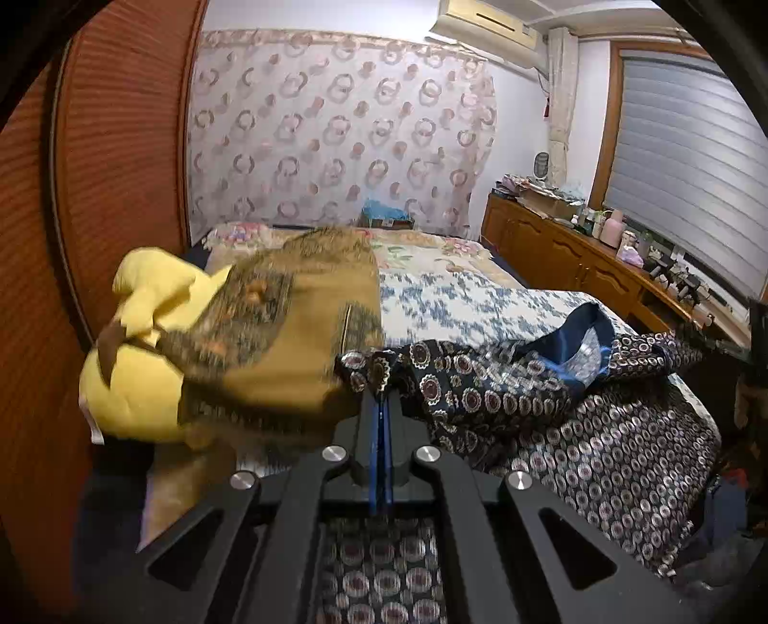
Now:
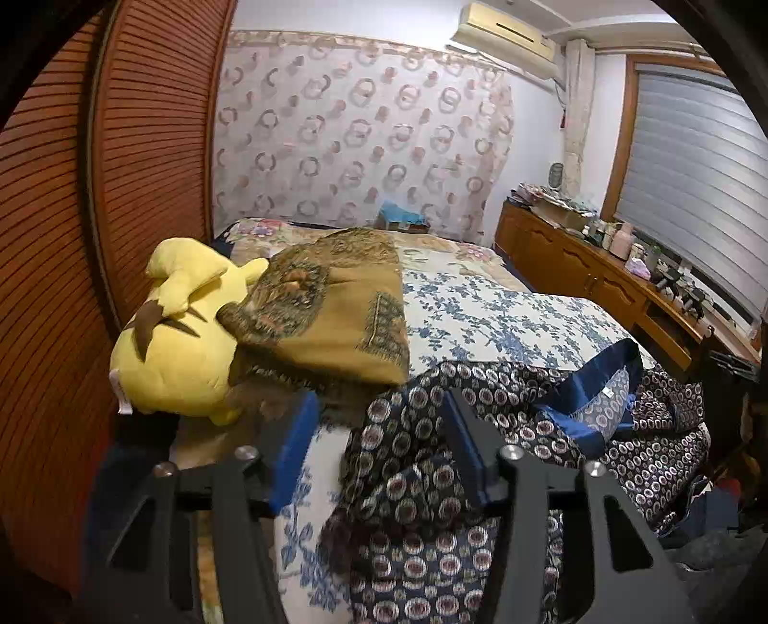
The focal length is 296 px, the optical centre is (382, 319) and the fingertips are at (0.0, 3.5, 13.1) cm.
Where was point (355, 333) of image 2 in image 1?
[319, 358]
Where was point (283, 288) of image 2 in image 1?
[241, 303]
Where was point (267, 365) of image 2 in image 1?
[216, 401]
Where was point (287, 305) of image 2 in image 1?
[245, 323]
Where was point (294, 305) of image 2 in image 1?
[253, 323]
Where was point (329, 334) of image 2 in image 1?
[286, 363]
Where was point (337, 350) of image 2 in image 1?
[295, 382]
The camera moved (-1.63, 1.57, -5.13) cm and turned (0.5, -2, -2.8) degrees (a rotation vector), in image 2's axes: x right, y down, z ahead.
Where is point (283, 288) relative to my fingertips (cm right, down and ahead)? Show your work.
Same point in image 1: (241, 303)
Lens distortion: too large to triangulate
Depth by eye ≈ 33.4 cm
Right of the camera ≈ -11.7 cm
Down from the camera ≈ -3.6 cm
Offset = (right, down, depth) - fingertips = (-11.7, -3.6, 33.4) - (0.0, 3.5, 13.1) = (-11.7, -7.1, 20.3) cm
Between the fingers? no
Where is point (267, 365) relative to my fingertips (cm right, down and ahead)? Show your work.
Same point in image 1: (216, 401)
Lens distortion: too large to triangulate
Depth by eye ≈ 22.9 cm
Right of the camera ≈ -9.5 cm
Down from the camera ≈ 3.8 cm
Offset = (right, down, depth) - fingertips = (-9.5, 3.8, 22.9) - (0.0, 3.5, 13.1) = (-9.5, 0.3, 9.8) cm
Between the fingers? no
